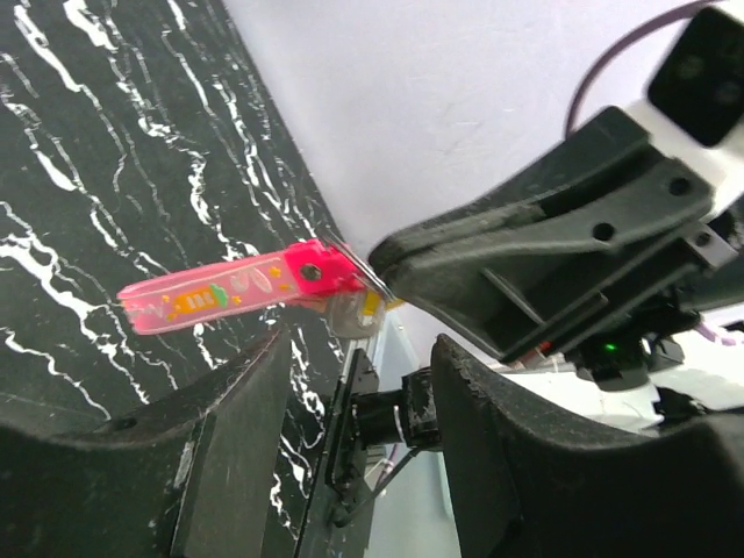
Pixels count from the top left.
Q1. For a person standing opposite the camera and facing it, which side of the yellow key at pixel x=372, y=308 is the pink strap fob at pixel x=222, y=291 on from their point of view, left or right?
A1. Right

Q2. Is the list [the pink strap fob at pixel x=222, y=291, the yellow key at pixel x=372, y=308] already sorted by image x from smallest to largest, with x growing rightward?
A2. Yes

